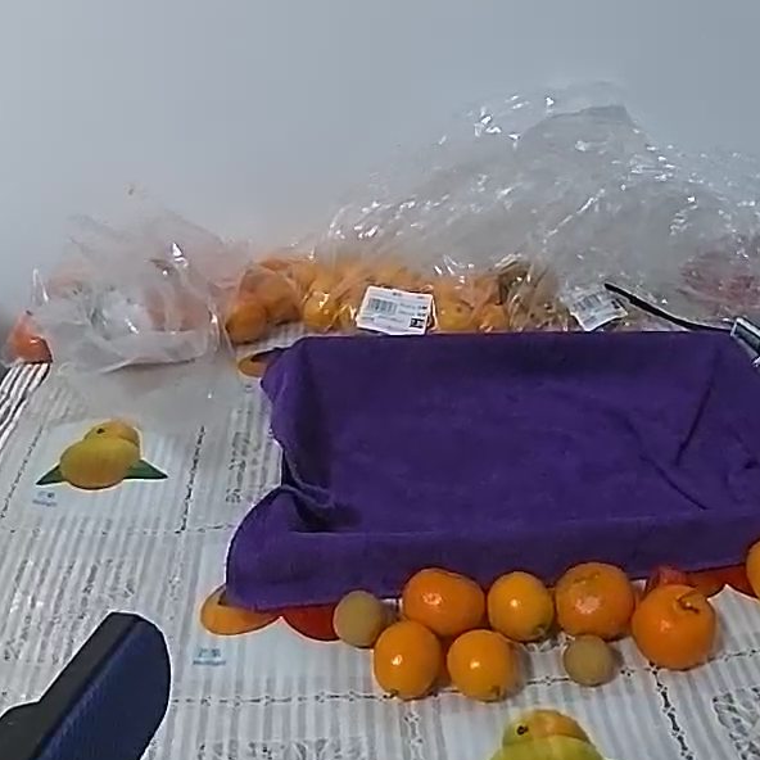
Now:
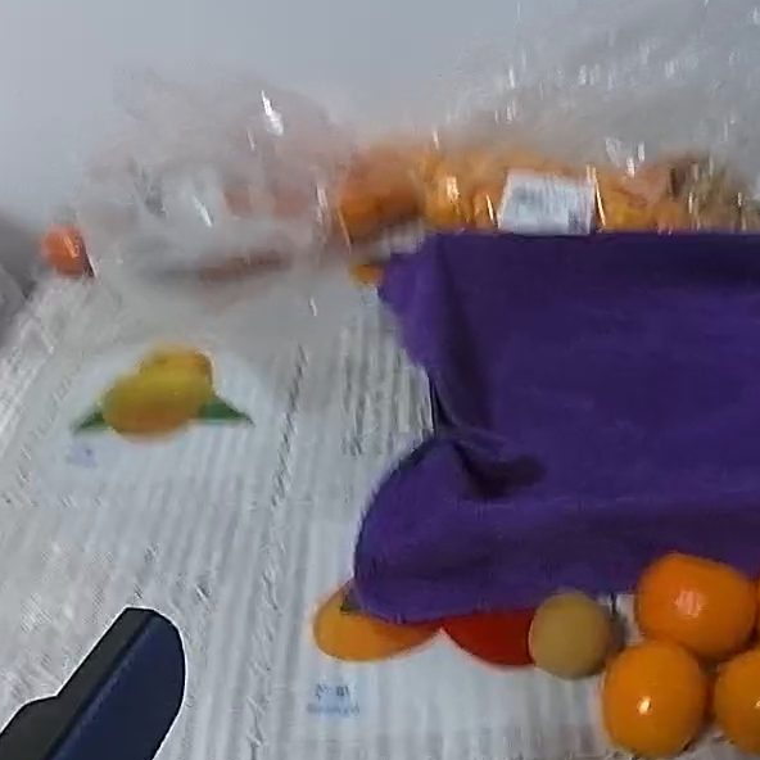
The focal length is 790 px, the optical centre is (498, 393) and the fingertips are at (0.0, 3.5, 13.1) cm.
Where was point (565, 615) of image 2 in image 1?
[355, 606]
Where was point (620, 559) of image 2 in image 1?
[402, 574]
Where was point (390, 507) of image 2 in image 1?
[248, 535]
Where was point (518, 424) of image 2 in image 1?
[348, 481]
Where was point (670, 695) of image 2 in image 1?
[414, 656]
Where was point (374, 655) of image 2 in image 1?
[237, 630]
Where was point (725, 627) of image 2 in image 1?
[459, 616]
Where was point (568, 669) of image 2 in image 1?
[358, 641]
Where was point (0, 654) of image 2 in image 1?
out of view
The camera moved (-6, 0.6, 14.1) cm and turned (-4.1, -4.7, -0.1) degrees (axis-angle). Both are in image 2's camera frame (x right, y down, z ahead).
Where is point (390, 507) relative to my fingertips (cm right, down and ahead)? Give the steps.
Same point in image 1: (248, 535)
Lens distortion: too large to triangulate
Depth by eye ≈ 26.0 cm
Right of the camera = (x - centre x) · depth / focal length = (390 - 498) · 26.0 / 790 = -3.6 cm
Down from the camera = (y - centre y) · depth / focal length = (507 - 393) · 26.0 / 790 = 3.8 cm
From the fingertips = (right, down, depth) - fingertips = (-3.6, 3.8, 26.0) - (0.0, 3.5, 13.1) = (-3.6, 0.3, 12.9) cm
Would closing now pinch that exact spot? no
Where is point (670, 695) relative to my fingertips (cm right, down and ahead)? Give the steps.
Same point in image 1: (414, 656)
Lens distortion: too large to triangulate
Depth by eye ≈ 21.1 cm
Right of the camera ≈ 5.0 cm
Down from the camera ≈ 8.7 cm
From the fingertips = (right, down, depth) - fingertips = (5.0, 8.7, 21.1) - (0.0, 3.5, 13.1) = (5.0, 5.2, 8.0) cm
Would closing now pinch that exact spot? no
